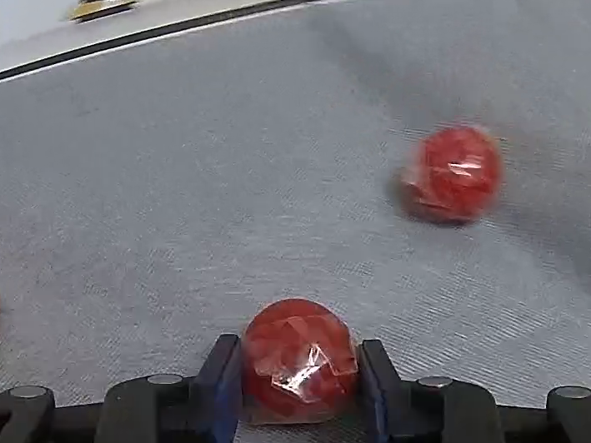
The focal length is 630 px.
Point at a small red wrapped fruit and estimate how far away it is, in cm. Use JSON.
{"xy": [298, 360], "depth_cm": 12.6}
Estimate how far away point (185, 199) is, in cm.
21.3
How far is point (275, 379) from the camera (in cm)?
12.5
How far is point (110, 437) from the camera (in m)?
0.08
